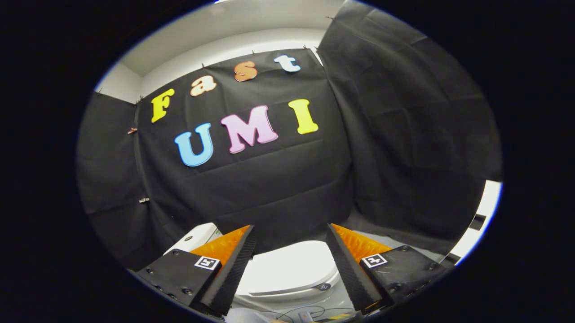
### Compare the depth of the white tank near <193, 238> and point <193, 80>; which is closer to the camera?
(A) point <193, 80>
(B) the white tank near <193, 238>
B

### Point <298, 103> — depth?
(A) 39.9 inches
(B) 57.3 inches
A

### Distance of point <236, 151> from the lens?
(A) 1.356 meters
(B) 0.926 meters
B

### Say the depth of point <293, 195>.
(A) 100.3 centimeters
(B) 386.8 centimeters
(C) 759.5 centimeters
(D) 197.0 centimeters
A

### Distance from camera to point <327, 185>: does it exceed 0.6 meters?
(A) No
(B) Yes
B

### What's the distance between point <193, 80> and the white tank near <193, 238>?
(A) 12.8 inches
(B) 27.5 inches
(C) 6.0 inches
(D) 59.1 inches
D

